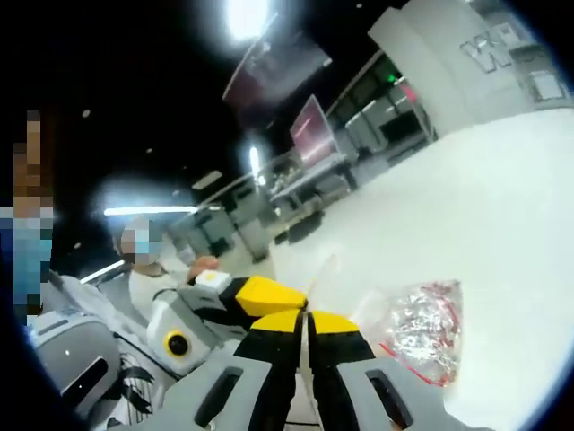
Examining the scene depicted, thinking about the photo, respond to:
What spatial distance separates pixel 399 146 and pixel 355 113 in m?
2.325

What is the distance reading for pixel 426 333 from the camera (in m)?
0.088

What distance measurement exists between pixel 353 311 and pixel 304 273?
13.3cm

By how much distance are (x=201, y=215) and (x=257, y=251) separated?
177.2 centimetres

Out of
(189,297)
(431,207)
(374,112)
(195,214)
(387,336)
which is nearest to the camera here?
(387,336)

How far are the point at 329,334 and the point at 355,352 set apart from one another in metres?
0.018

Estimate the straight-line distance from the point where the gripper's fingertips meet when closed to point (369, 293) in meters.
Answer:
0.066

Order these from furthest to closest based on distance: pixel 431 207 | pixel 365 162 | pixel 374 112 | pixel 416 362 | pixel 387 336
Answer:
pixel 374 112 > pixel 365 162 > pixel 431 207 > pixel 387 336 > pixel 416 362

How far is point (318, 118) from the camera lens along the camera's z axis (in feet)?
1.979

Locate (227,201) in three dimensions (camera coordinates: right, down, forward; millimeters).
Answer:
(-1697, -516, 4231)

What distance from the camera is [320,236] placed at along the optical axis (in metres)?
0.403

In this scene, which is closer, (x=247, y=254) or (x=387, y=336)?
(x=387, y=336)

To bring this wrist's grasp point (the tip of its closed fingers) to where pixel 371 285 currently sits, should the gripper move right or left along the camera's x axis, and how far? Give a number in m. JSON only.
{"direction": "right", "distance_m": 0.061}

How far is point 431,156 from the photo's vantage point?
513 millimetres

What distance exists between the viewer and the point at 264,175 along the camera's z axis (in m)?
4.609

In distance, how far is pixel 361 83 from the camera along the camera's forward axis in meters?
3.040

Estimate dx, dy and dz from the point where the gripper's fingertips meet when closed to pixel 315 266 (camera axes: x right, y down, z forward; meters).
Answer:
(0.013, 0.010, 0.159)

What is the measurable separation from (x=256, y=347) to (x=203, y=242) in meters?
4.865

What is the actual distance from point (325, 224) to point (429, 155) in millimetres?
480

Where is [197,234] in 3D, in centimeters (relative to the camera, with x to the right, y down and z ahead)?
(-253.0, 28.1, 424.6)

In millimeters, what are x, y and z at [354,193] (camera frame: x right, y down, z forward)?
(192, -104, 637)

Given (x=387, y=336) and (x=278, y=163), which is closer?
(x=387, y=336)

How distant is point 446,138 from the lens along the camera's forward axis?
27.03 inches

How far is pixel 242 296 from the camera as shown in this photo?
11.6 cm

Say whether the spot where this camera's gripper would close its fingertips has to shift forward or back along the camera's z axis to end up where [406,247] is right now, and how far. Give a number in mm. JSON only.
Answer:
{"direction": "forward", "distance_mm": 65}

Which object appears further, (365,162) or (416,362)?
(365,162)

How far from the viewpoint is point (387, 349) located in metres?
0.097
